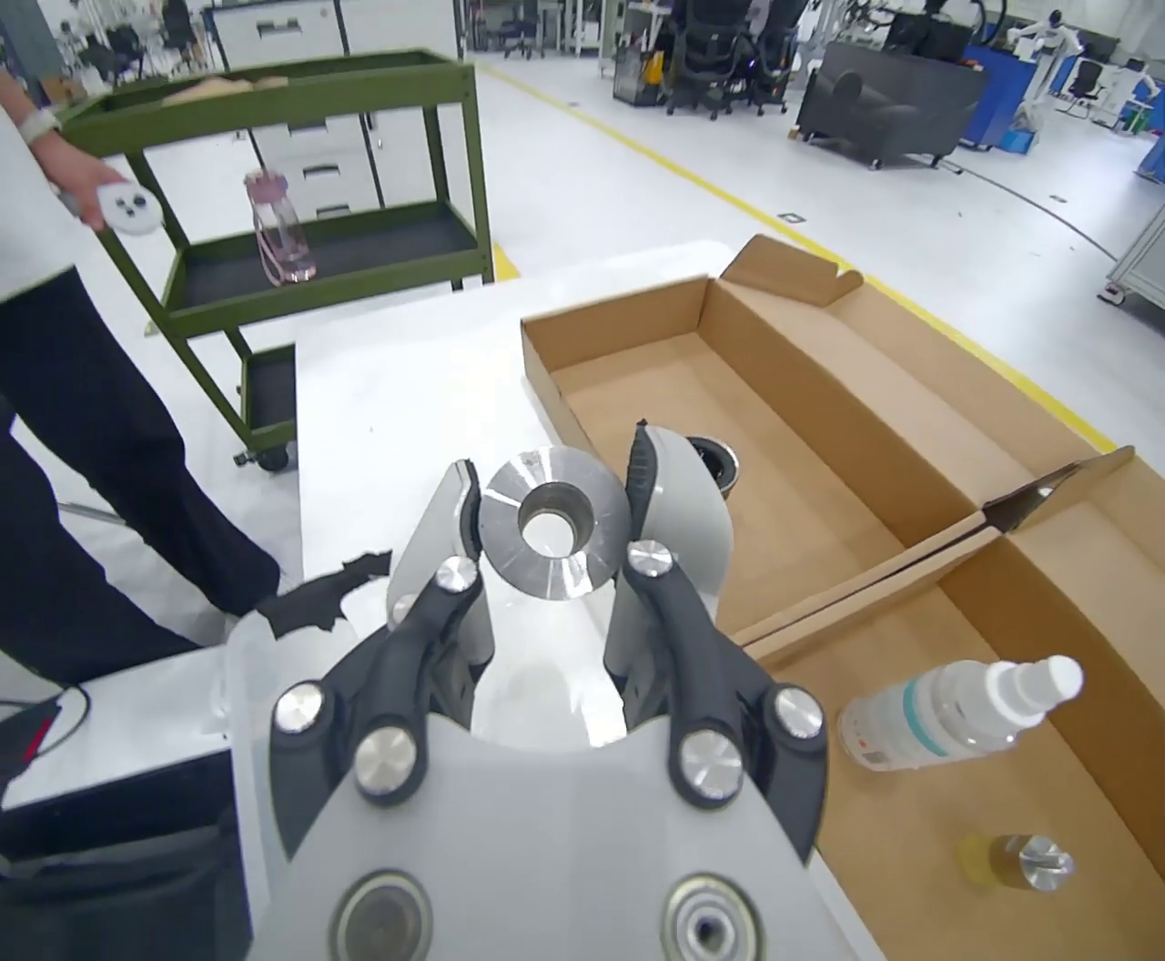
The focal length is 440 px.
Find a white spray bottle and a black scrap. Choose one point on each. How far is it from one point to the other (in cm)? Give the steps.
White spray bottle: pixel (947, 715), depth: about 17.0 cm
Black scrap: pixel (319, 591), depth: about 21.5 cm
Offset in the image plane: about 28.7 cm
Depth offset = 21.5 - 17.0 = 4.5 cm
Total distance = sqrt(offset in the image plane^2 + depth offset^2) = sqrt(28.7^2 + 4.5^2) = 29.1 cm
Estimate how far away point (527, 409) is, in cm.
42.7
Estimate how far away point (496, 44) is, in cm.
486.6
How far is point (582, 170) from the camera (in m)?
2.744
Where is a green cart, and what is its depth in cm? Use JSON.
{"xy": [291, 95], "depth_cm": 64.9}
